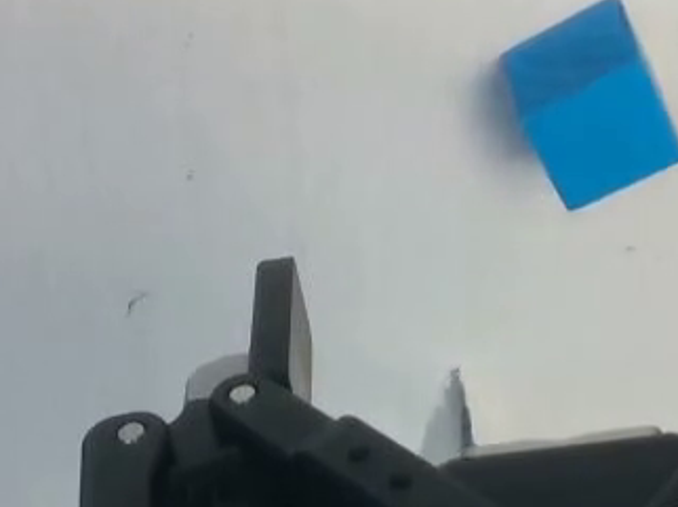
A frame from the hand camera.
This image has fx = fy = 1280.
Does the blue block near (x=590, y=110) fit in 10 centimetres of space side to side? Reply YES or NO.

YES

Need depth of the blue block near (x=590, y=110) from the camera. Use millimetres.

474 millimetres

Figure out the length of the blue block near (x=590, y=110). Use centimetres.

6.8 centimetres

